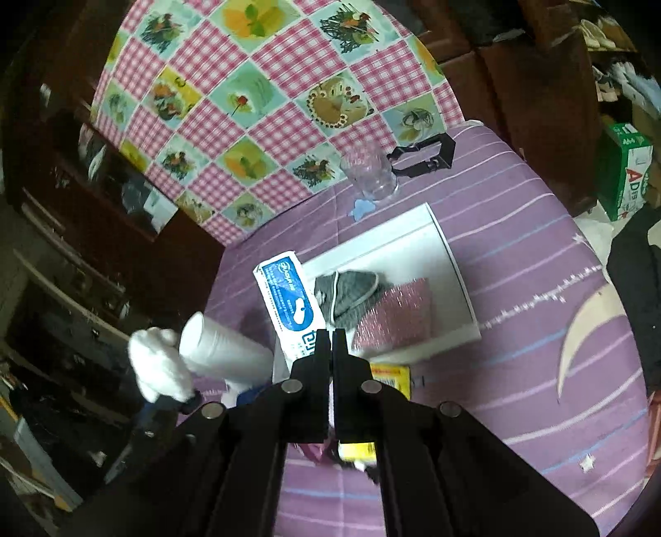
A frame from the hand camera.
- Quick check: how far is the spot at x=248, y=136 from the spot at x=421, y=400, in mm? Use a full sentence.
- The actual distance between the spot at x=248, y=136 and the spot at x=421, y=400 is close to 563 mm.
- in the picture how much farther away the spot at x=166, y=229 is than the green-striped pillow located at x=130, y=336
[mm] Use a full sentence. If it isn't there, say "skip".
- skip
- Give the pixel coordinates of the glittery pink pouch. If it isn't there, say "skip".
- x=393, y=317
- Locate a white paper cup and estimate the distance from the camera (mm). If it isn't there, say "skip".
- x=222, y=346, 336 mm
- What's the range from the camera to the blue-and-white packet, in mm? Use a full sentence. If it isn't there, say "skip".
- In camera coordinates, the blue-and-white packet has a depth of 135 mm.
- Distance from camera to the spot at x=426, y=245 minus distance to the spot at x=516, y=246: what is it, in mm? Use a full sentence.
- Subtracting the depth of the spot at x=516, y=246 from that of the spot at x=426, y=245 gives 93 mm.
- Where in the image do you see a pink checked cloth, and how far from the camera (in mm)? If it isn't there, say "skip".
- x=264, y=103, 406 mm
